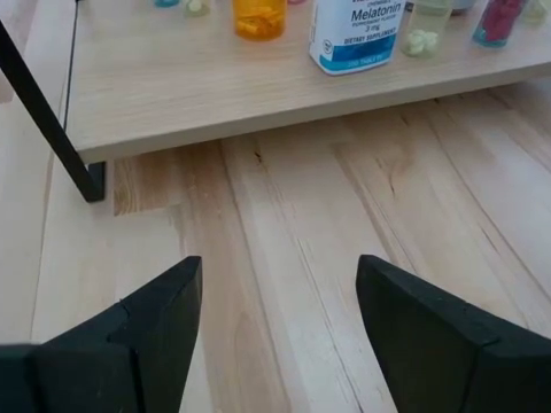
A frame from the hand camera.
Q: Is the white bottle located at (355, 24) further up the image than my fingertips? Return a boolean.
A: True.
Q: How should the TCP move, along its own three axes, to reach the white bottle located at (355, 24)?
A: Right by 4.9 cm, up by 7.9 cm, forward by 14.6 cm.
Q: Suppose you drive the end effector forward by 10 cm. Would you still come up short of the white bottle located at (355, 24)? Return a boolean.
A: True
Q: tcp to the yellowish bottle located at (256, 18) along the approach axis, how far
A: About 20.6 cm.
